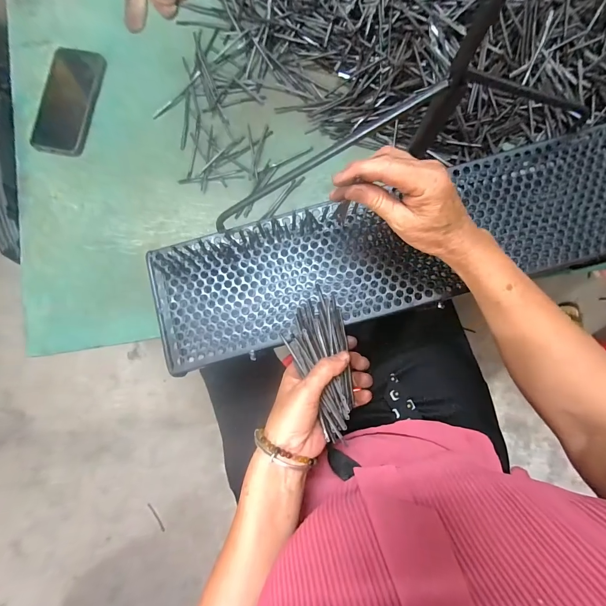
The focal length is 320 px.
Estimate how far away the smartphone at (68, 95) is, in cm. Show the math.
Edges: (83, 50), (53, 154)
Physical span across the view: about 16.3 cm
Span in pixels = sqrt((83 - 53)^2 + (154 - 50)^2) = 108 px
Distance = focal length * physical span / span in pixels = 320 * 16.3 / 108 = 48.3 cm
